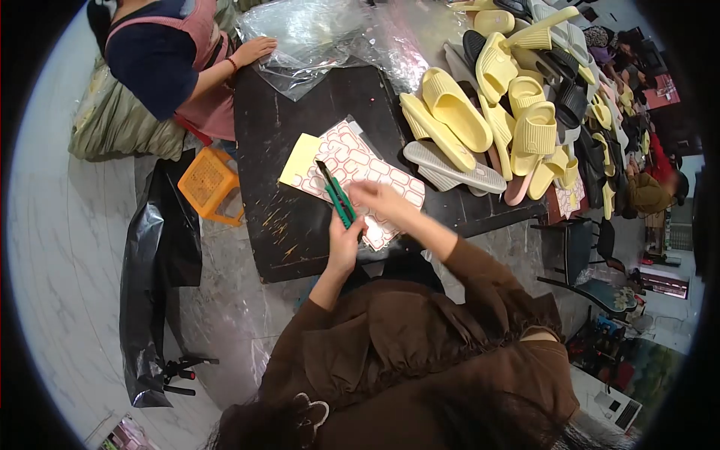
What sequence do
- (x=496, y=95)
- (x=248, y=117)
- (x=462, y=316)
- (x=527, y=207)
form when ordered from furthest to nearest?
(x=527, y=207) → (x=248, y=117) → (x=496, y=95) → (x=462, y=316)

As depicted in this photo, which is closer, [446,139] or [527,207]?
[446,139]

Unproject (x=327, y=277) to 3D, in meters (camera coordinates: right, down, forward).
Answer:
(-0.057, 0.094, 0.398)

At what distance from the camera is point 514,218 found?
2.042 feet

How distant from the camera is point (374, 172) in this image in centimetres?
54.9

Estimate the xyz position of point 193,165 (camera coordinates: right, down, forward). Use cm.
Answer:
(-81.8, -28.8, 89.2)

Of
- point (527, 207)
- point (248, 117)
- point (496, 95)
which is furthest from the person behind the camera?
point (527, 207)

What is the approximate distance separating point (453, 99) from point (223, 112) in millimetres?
729

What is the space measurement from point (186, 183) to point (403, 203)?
108.8 centimetres

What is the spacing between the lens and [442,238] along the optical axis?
379 mm

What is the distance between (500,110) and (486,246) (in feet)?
4.37

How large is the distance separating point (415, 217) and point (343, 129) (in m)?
0.31

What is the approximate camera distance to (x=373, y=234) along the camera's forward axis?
55.8 cm

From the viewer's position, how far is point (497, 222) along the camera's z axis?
2.033 ft

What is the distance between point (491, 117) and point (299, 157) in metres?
0.47

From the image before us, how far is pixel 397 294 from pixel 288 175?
39.6cm

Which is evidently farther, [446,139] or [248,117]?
[248,117]

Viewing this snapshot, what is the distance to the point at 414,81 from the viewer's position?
55.1 cm

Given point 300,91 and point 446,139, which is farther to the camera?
point 300,91

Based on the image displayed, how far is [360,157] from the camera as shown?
544mm

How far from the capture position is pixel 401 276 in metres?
0.75

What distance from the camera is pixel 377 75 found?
0.56 metres

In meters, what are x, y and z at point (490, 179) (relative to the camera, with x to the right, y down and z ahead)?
(0.330, -0.112, 0.506)
